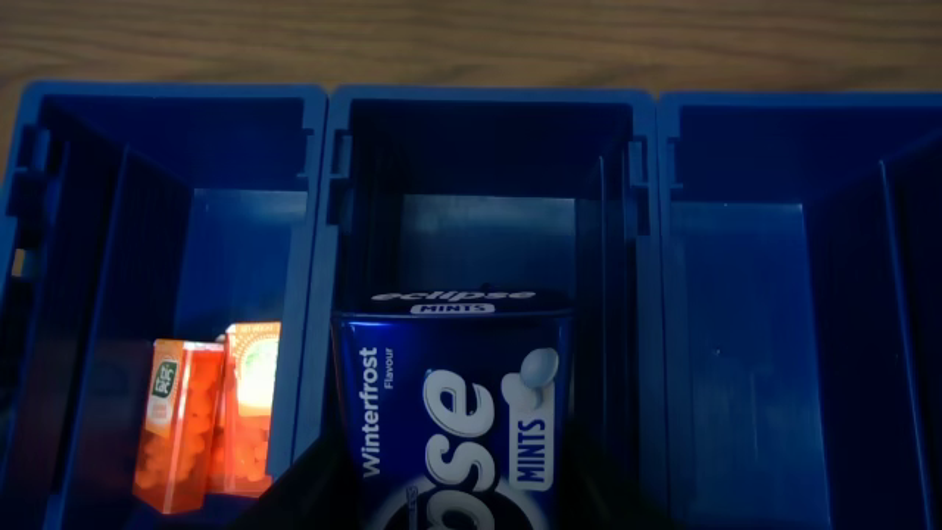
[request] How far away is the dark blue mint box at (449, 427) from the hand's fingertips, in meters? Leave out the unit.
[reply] 0.025
